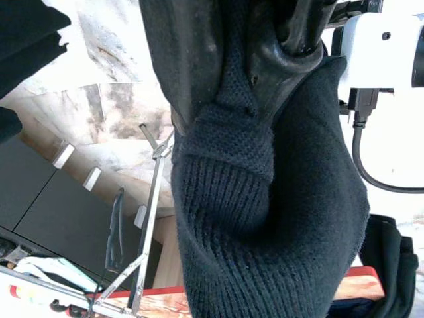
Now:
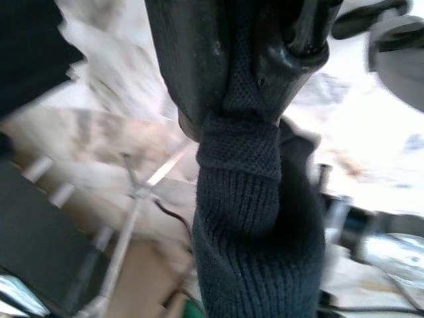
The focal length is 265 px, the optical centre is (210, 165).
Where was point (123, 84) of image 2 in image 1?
[122, 45]
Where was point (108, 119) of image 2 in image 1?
[116, 90]
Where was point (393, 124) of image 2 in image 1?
out of view
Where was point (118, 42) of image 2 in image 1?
out of view
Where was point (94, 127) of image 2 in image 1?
[104, 102]
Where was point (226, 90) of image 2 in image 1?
on the gripper
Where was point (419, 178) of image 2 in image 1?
out of view
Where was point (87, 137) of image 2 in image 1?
[100, 114]
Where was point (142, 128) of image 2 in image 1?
[152, 91]
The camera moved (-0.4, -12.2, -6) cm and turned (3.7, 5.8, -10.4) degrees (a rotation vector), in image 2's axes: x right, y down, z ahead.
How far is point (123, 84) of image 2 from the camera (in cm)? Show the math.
Match in image 1: (122, 45)
Lens distortion: small
Without the rotation = (122, 45) rotated by (-3.7, -5.8, 10.4) degrees = (116, 45)
Shift in y = 45 − 84 = -39 px
Pixels from centre = 45 − 165 = -120 px
Depth = (focal length × move down − pixels from centre × move ahead) ÷ shift = (265 × (-12.2) − (-120) × (-6)) ÷ (-39) = (-3233 − 720) ÷ (-39) = -3953 ÷ (-39) = 101.4 cm
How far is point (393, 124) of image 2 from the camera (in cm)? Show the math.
Match in image 1: out of view, so can't triangulate
Depth by eye ≈ 89.0 cm
